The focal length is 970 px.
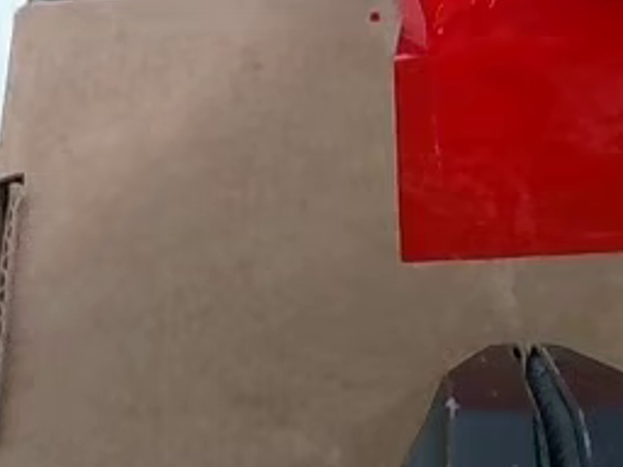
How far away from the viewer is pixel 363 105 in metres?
0.122

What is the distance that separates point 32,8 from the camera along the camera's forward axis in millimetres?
138

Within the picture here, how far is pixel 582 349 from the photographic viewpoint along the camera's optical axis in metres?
0.102

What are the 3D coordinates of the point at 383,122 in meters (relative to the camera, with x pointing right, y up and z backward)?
(0.009, 0.014, -0.120)

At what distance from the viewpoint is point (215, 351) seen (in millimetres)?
108

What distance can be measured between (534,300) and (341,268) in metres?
0.022

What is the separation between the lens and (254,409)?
0.104 metres

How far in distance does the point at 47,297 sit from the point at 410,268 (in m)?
0.042

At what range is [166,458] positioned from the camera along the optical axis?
10.3 cm

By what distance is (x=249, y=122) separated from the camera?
123mm

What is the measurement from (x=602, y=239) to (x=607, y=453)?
0.153 feet

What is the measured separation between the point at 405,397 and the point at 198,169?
3.9 cm

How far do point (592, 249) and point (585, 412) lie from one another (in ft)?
0.130

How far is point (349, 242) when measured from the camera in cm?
11.2

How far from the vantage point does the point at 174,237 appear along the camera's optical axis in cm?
11.6

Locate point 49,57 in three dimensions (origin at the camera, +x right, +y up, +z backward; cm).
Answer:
(-3.4, 2.3, -13.3)

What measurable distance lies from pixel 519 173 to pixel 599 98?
0.015 m

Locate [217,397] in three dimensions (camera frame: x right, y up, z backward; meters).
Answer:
(-0.010, -0.018, -0.105)
